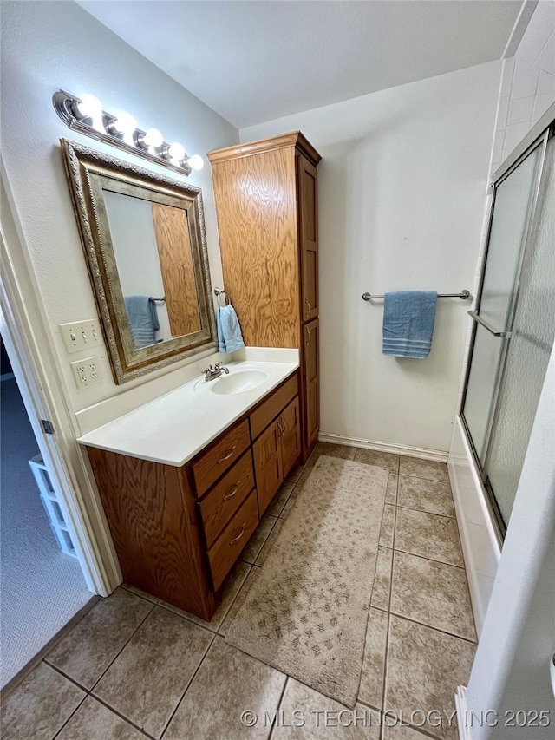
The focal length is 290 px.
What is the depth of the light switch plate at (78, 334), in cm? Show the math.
Endpoints: (62, 339), (100, 330)
Physical span ≈ 15.7 cm
Span in the image = sqrt((100 - 62)^2 + (339 - 330)^2) = 39 px
Distance from the camera = focal length * physical span / span in the image = 290 * 15.7 / 39 = 116.7 cm
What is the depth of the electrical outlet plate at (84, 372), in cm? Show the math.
Endpoints: (73, 375), (100, 367)
Physical span ≈ 11.6 cm
Span in the image = sqrt((100 - 73)^2 + (375 - 367)^2) = 28 px
Distance from the camera = focal length * physical span / span in the image = 290 * 11.6 / 28 = 120.1 cm
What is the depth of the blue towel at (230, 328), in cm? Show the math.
Endpoints: (222, 306), (232, 352)
Physical span ≈ 31.7 cm
Span in the image = sqrt((232 - 222)^2 + (352 - 306)^2) = 47 px
Distance from the camera = focal length * physical span / span in the image = 290 * 31.7 / 47 = 195.6 cm
